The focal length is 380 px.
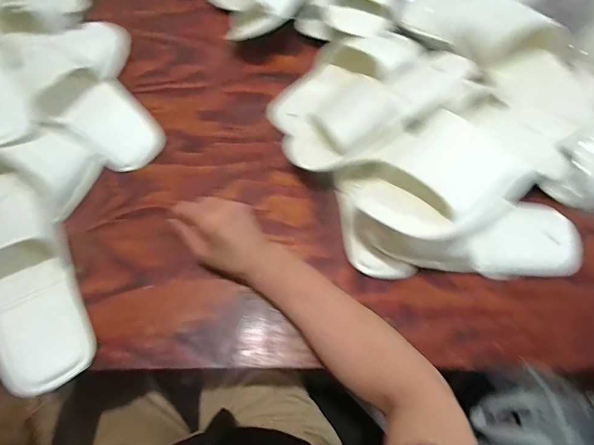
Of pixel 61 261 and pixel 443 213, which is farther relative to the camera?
pixel 61 261

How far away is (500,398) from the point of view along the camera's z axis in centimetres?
75.6

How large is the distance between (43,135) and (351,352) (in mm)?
431

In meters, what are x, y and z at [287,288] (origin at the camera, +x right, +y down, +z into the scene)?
(-0.011, 0.071, 0.406)

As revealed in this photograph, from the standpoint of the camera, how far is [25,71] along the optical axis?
47.7 cm

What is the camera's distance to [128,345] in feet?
1.316

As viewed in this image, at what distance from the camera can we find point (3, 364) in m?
0.369

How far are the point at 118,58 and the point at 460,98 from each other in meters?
0.486

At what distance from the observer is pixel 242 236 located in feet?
1.316

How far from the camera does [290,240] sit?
0.455m

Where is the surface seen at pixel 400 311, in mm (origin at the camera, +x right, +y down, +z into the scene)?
(117, 102, 438)

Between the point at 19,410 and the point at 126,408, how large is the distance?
0.569 feet

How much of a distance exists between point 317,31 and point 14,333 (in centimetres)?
56.7

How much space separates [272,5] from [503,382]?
792 mm

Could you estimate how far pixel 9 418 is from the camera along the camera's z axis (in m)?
0.410

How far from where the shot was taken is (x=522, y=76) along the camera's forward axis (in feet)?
1.712

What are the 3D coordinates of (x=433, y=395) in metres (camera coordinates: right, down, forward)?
(0.117, 0.149, 0.334)

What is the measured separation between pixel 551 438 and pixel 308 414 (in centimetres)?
46.1

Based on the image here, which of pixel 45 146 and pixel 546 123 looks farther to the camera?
pixel 546 123

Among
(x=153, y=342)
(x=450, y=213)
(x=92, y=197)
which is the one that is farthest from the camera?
(x=92, y=197)

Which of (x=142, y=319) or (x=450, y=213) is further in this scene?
(x=142, y=319)

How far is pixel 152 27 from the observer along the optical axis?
0.628 metres

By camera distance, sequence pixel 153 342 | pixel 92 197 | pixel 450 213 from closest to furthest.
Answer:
pixel 450 213 → pixel 153 342 → pixel 92 197
